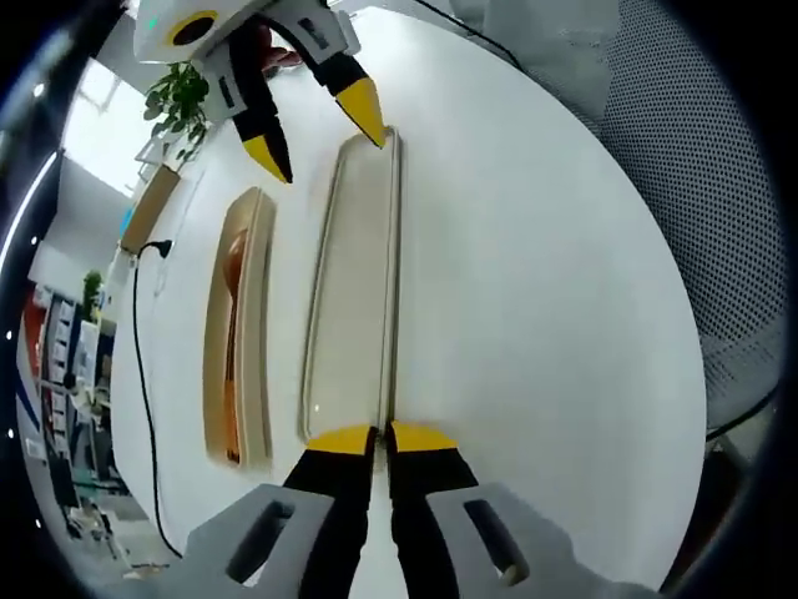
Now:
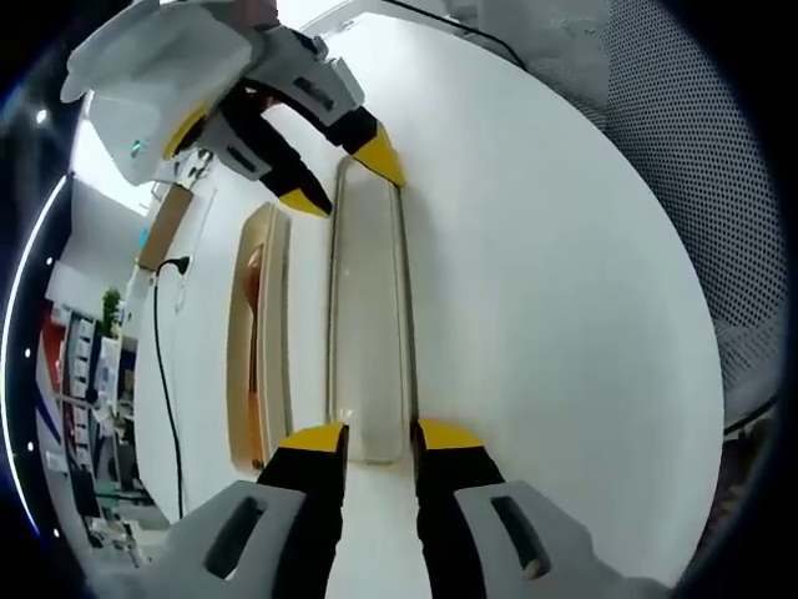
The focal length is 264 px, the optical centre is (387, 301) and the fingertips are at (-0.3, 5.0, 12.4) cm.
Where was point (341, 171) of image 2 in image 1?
[341, 156]
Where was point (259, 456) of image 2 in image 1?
[235, 447]
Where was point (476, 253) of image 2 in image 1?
[464, 249]
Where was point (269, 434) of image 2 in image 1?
[245, 425]
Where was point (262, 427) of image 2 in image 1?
[238, 417]
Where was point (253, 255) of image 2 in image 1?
[236, 240]
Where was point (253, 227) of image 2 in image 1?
[238, 213]
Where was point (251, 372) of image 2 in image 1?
[228, 361]
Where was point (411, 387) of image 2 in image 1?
[389, 384]
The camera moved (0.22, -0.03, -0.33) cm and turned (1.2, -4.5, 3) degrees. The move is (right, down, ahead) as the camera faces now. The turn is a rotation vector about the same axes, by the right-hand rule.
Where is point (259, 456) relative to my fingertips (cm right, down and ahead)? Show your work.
In image 1: (235, 447)
Lens distortion: too large to triangulate
Estimated depth: about 15.4 cm
Right of the camera: about -9.4 cm
Down from the camera: about 11.4 cm
From the fingertips = (right, down, depth) - fingertips = (-9.4, 11.4, 15.4) - (-0.3, 5.0, 12.4) = (-9.1, 6.4, 3.0) cm
Would the fingertips close on that exact spot? no
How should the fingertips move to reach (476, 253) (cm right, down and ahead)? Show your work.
In image 1: (464, 249)
Lens distortion: small
With the camera's turn undone = (464, 249) rotated by (-1.2, 4.5, -3) degrees = (484, 249)
Parallax in x = 484 - 476 = 8 px, too small to triangulate
Estimated depth: about 13.3 cm
Right of the camera: about 4.7 cm
Down from the camera: about -2.5 cm
From the fingertips = (right, down, depth) - fingertips = (4.7, -2.5, 13.3) - (-0.3, 5.0, 12.4) = (5.0, -7.5, 0.9) cm
Would the fingertips close on that exact spot? no
